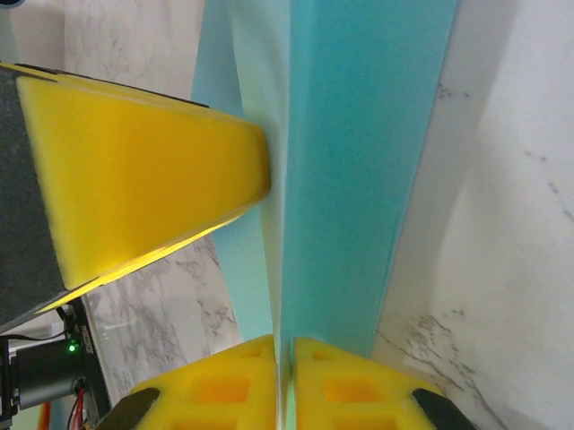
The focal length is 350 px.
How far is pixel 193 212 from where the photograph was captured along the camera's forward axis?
64mm

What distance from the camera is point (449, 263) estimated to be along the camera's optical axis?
0.067m

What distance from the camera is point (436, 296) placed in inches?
2.75

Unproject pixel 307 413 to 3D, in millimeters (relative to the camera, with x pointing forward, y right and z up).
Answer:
(58, 3, -32)

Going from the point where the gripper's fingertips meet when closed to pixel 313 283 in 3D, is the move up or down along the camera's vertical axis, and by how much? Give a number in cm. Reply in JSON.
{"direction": "up", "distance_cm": 1.9}

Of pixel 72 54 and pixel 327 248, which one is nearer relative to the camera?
pixel 327 248

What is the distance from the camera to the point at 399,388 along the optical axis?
0.211 ft

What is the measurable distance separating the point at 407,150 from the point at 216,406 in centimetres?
6.0

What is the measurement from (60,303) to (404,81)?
82 millimetres

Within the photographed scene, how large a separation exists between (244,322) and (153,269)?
10.2cm

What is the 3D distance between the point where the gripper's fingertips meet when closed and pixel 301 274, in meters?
0.021

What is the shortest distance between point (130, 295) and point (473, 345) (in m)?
0.240

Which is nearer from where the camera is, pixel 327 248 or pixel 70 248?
pixel 70 248

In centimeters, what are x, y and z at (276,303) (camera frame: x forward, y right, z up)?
(10.3, -0.3, -2.5)

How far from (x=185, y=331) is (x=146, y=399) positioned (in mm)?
120

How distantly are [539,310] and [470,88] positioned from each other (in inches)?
1.55

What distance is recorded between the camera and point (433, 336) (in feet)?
0.233

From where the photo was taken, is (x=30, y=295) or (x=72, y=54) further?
(x=72, y=54)

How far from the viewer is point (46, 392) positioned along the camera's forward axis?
14.28 inches

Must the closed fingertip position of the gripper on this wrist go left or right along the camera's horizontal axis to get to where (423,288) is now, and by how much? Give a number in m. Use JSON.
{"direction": "right", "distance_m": 0.027}

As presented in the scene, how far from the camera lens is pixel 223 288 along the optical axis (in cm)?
14.0

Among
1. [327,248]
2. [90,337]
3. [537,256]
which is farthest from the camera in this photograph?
[90,337]

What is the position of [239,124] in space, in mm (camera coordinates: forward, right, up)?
(69, -9, 18)

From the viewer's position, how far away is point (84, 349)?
0.391 meters

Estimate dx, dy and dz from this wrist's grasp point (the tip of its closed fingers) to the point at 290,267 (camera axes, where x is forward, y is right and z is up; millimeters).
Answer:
(3, 0, 23)

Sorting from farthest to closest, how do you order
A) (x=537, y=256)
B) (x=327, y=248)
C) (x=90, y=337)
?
(x=90, y=337) > (x=327, y=248) > (x=537, y=256)

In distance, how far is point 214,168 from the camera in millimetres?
65
